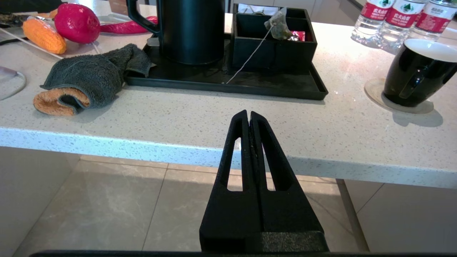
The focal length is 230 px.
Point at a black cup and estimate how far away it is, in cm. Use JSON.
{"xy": [418, 71], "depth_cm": 36.9}
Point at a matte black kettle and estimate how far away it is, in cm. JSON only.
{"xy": [192, 30], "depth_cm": 42.4}
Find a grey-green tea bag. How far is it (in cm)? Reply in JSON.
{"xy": [279, 26], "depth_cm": 42.8}
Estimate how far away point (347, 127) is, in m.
0.368
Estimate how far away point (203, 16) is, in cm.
41.7
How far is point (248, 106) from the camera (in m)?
0.385
